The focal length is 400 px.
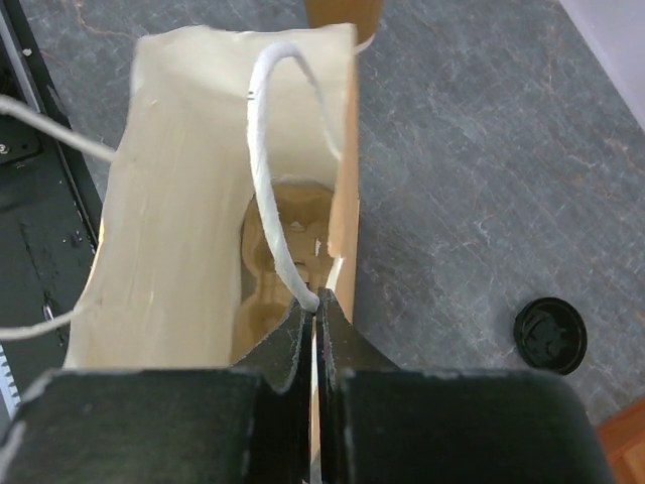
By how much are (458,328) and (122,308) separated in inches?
14.79

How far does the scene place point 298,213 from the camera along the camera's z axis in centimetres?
40.3

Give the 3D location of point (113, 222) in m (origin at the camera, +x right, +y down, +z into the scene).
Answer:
(-0.109, -0.011, 0.206)

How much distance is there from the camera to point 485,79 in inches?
21.36

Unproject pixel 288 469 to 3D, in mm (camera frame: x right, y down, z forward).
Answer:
(-5, 36, 61)

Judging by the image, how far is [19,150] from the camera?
1.442 ft

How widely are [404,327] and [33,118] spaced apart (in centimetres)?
48.8

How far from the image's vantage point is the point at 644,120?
557mm

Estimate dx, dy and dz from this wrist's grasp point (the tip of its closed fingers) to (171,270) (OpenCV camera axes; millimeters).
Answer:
(-93, -3, 103)

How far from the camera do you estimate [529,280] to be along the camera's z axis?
1.600 feet

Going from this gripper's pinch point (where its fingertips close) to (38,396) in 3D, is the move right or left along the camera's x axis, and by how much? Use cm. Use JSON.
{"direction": "left", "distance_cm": 2.2}

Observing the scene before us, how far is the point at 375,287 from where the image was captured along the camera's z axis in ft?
1.519

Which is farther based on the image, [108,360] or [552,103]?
[552,103]

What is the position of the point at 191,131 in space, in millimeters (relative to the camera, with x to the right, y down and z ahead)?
(-84, -72, 255)

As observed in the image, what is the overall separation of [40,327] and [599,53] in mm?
807

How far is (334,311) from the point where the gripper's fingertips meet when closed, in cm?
3.3

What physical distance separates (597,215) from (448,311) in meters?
0.250

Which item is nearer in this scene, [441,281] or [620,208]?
[441,281]

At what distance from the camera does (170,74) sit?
0.217 metres

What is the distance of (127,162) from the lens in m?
0.210

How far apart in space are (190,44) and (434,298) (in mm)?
375

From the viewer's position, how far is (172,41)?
0.201 metres

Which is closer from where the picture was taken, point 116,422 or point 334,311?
point 116,422

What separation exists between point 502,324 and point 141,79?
450 mm

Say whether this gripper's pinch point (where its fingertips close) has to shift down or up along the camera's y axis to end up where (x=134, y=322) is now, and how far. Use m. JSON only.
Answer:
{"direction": "down", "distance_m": 0.023}

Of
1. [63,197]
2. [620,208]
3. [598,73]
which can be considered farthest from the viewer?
[598,73]

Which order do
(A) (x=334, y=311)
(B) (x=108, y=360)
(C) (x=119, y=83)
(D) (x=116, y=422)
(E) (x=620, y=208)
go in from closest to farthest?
(D) (x=116, y=422) < (A) (x=334, y=311) < (B) (x=108, y=360) < (C) (x=119, y=83) < (E) (x=620, y=208)
